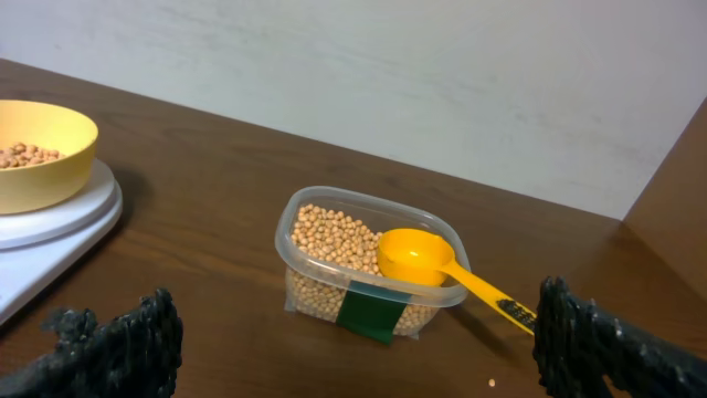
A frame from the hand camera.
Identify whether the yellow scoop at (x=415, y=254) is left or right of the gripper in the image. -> Right
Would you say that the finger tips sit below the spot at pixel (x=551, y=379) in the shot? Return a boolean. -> False
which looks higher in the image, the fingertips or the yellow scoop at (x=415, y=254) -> The yellow scoop at (x=415, y=254)
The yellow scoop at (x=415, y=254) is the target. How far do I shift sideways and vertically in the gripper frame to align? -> Right 57 millimeters, down 107 millimeters
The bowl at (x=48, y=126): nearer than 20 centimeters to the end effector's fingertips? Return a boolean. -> False
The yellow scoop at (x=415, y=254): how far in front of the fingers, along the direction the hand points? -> 197 millimeters
